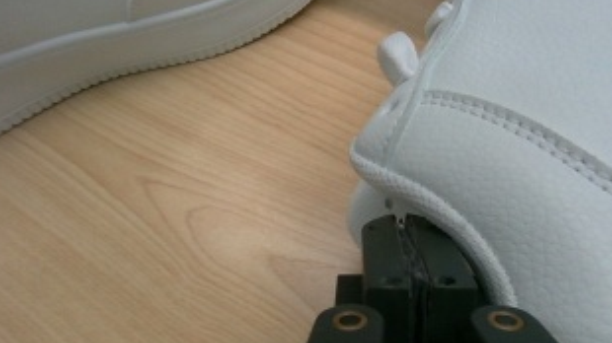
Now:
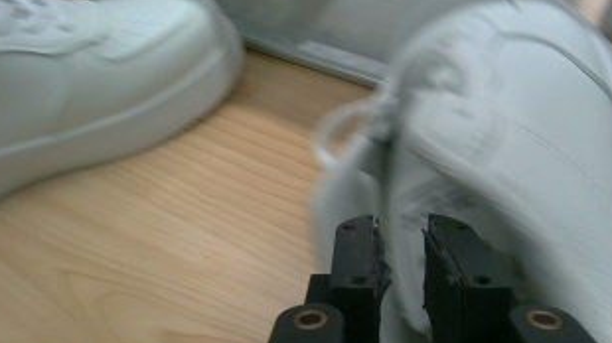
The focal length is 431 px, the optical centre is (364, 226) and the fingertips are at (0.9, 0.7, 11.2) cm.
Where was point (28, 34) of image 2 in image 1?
out of view
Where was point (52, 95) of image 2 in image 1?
out of view
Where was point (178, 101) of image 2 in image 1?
out of view
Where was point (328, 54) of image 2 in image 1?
out of view
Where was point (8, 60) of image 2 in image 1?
out of view
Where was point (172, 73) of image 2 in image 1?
out of view
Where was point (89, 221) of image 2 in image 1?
[170, 126]
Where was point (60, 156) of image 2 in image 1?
[136, 50]
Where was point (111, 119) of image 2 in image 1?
[197, 8]
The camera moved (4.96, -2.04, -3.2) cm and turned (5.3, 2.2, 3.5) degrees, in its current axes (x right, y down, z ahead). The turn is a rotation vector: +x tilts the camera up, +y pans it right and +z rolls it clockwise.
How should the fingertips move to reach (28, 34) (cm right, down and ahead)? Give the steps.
Same point in image 1: out of view, so can't triangulate
Estimated depth ≈ 21.2 cm
Right of the camera ≈ -16.7 cm
Down from the camera ≈ -9.6 cm
Offset = (right, down, depth) - fingertips = (-16.7, -9.6, 21.2) - (0.9, 0.7, 11.2) = (-17.6, -10.3, 10.0) cm
If I closed now, would that point be between the fingertips? no
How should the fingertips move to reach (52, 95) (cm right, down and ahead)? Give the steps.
Same point in image 1: out of view, so can't triangulate
Estimated depth ≈ 22.3 cm
Right of the camera ≈ -16.3 cm
Down from the camera ≈ -6.9 cm
Offset = (right, down, depth) - fingertips = (-16.3, -6.9, 22.3) - (0.9, 0.7, 11.2) = (-17.2, -7.6, 11.1) cm
If I closed now, would that point be between the fingertips? no
